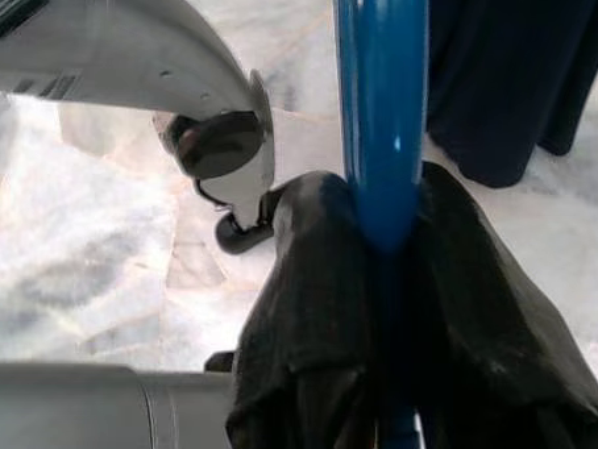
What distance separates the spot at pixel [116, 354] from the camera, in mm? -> approx. 823 mm
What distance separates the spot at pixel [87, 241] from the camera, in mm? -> approx. 886 mm
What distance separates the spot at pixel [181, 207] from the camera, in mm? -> approx. 867 mm
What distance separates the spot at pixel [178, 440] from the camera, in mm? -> approx. 262 mm
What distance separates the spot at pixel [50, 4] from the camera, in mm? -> approx. 267 mm
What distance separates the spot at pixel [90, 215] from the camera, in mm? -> approx. 897 mm
